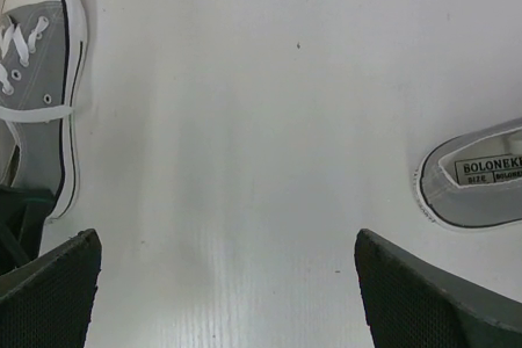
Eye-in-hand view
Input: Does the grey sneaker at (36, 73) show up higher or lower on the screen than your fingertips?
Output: The grey sneaker at (36, 73) is higher in the photo.
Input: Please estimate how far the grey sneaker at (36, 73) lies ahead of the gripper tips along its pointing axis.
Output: I'd say 9.8 inches.
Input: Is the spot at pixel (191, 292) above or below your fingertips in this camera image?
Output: In the camera image, the spot at pixel (191, 292) is below the fingertips.
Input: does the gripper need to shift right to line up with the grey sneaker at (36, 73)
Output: no
